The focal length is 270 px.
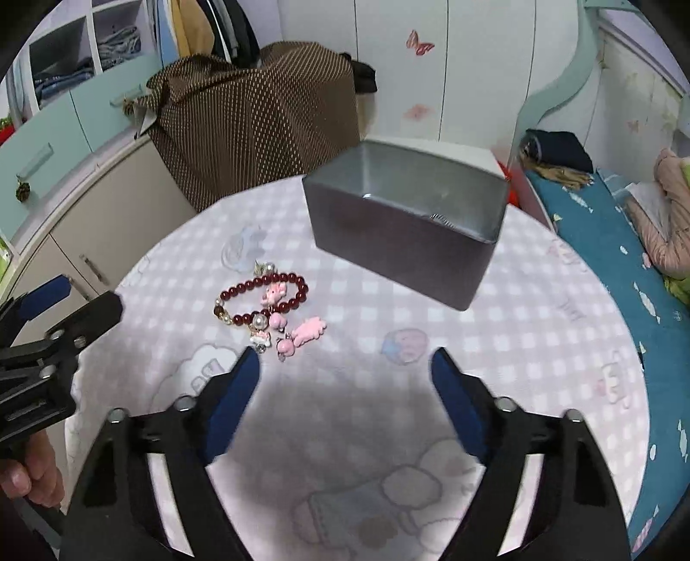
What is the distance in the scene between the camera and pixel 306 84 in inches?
21.22

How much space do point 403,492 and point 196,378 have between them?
0.513 feet

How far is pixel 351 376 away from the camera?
16.0 centimetres

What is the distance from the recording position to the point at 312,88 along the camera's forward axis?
0.562 m

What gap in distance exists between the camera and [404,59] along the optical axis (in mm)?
841

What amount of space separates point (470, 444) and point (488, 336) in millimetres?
121

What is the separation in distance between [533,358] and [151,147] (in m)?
0.965

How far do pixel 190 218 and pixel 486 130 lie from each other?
4.369 ft

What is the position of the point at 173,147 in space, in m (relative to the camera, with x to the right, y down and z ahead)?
(-0.531, -0.415, 0.626)

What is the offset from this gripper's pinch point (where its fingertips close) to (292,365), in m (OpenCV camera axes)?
(-0.035, 0.019, 0.039)

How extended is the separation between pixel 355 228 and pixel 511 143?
1.294 metres

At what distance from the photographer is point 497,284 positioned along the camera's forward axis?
0.193 m

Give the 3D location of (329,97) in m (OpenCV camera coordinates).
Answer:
(-0.043, -0.534, 0.641)

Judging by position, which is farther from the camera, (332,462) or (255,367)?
(332,462)

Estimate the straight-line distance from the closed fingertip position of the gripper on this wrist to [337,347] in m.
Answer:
0.046

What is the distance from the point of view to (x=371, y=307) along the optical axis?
192mm

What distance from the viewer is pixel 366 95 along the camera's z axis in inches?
40.34

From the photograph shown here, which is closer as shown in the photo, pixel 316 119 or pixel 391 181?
pixel 391 181

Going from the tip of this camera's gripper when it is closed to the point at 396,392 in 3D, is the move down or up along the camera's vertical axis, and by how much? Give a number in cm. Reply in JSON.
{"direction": "down", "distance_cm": 3.1}

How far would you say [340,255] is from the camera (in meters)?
0.222

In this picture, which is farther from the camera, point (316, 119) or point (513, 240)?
point (316, 119)

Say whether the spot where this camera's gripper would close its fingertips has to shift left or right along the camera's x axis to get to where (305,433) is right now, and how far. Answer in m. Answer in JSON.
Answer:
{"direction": "left", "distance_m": 0.024}

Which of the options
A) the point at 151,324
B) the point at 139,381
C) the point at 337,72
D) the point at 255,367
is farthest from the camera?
the point at 337,72

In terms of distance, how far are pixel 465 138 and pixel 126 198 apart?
1.387 meters

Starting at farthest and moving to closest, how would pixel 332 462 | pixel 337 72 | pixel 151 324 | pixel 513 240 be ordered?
pixel 337 72, pixel 513 240, pixel 151 324, pixel 332 462

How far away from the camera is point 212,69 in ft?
2.126

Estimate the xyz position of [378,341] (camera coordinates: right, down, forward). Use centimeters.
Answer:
(2.3, 4.0, 17.4)
